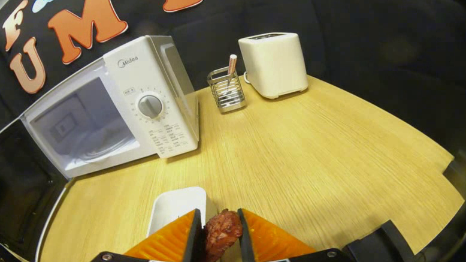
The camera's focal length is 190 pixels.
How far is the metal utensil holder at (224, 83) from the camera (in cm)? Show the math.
Physical size ≈ 7.1 cm
Edges: (213, 94), (240, 84)
Size in the image = sqrt((240 - 213)^2 + (94 - 84)^2) = 29 px
Distance = focal length * physical size / size in the image = 190 * 7.1 / 29 = 46.5 cm
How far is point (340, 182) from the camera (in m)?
0.188
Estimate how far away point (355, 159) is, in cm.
20.4
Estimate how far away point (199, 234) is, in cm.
11.0
